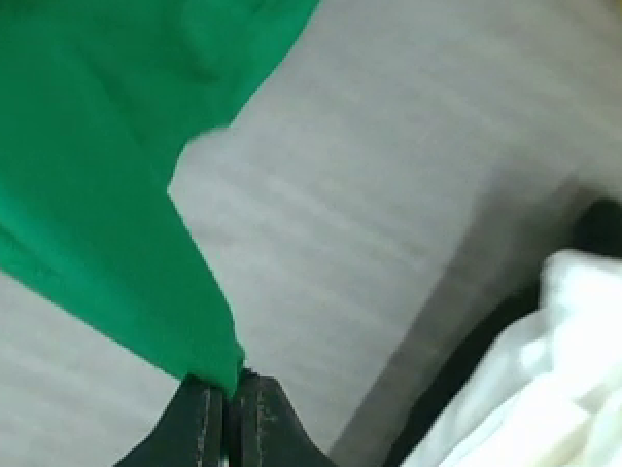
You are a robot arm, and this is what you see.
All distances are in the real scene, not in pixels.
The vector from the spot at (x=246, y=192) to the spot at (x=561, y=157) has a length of 12 centimetres.
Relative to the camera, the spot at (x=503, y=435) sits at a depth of 26 centimetres.
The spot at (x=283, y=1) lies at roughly 27 centimetres from the camera.
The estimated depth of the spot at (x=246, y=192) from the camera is 29 centimetres.
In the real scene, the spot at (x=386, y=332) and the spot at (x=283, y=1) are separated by 13 centimetres, point to point.
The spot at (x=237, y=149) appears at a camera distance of 28 centimetres.
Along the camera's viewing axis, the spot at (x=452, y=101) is 29 centimetres out.
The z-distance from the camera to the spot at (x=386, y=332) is 31 centimetres.
